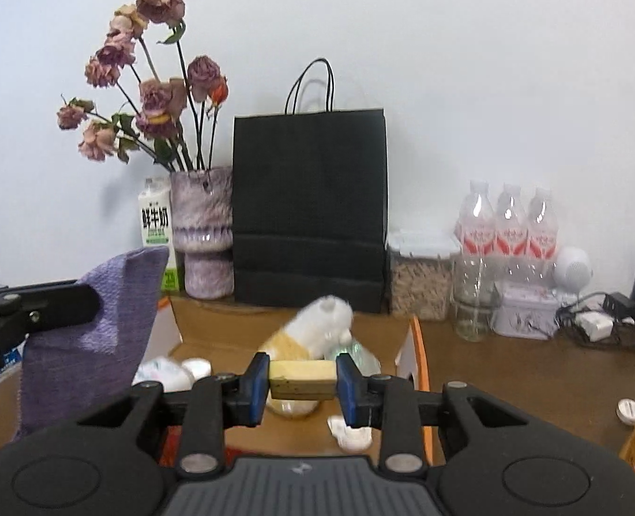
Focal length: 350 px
**Estimate how far from the lens the pale yellow rectangular eraser-like block located at (300,378) is. In cm, please.**
I'd estimate 12.3 centimeters.

**How far is the orange-rimmed red cardboard box located at (417,353) from where the picture was taken? In cm, please.**
Around 32.5 centimeters.

**Depth ordering question: the point at (206,371) in front of the purple woven cloth located at (99,329) relative to the camera? Yes or no?**
No

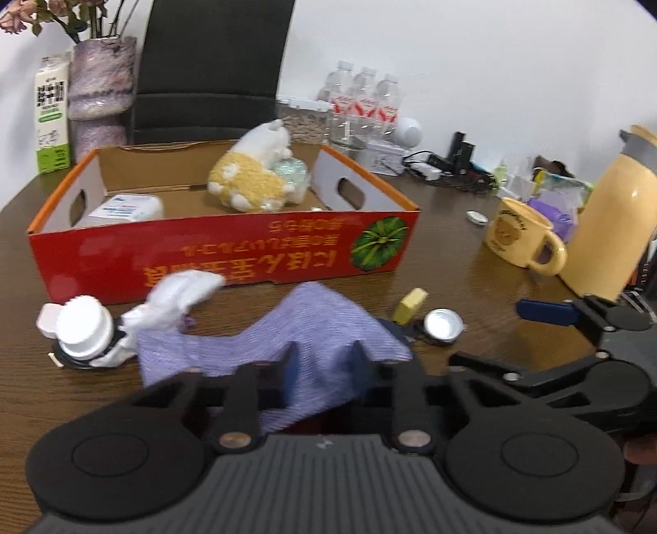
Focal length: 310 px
**Estimate how far from the lens the white pack located at (126,209) is. In cm, please.**
I'd estimate 22.6 centimeters.

**How far is the point at (279,158) from where the picture was taken? In cm, please.**
Around 35.4 centimeters.

**Depth ordering question: the purple cloth located at (296,327) in front of the soft toy located at (251,176) relative to the camera? Yes or no?**
Yes

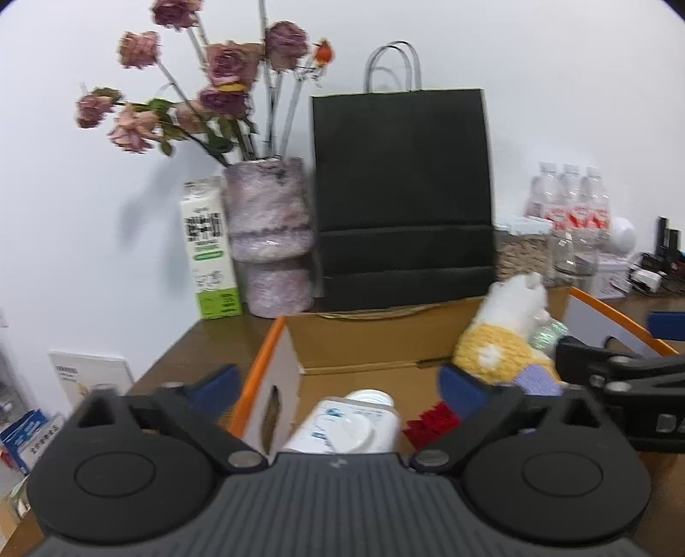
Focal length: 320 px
**Estimate how far from the lens the red flower located at (428,422) is. In cm, please.**
I'd estimate 18.3 centimeters.

**How far is the white bottle located at (342,424) from where the picture was taken? In cm, please.**
Around 18.7 centimeters.

**Depth ordering question: the yellow sweater located at (505,334) in front of the point at (398,208) relative to the camera? Yes or no?**
Yes

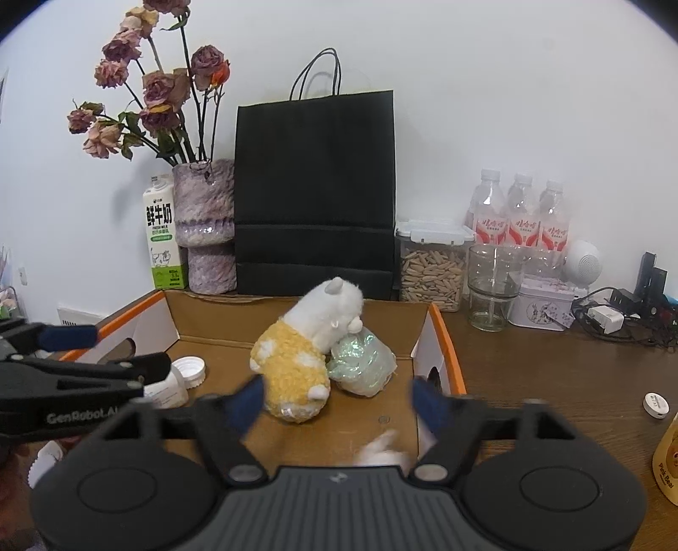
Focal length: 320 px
**Estimate how far from the lens the black paper bag located at (312,191) is. In cm, please.**
I'd estimate 43.7 centimeters.

**How far is the blurred white crumpled wad located at (382,452) from where the picture was taken? In cm, please.**
Around 22.4 centimeters.

**Depth ordering question: the white cap located at (192,370) in front of the point at (79,195) relative to the camera? Yes or no?**
Yes

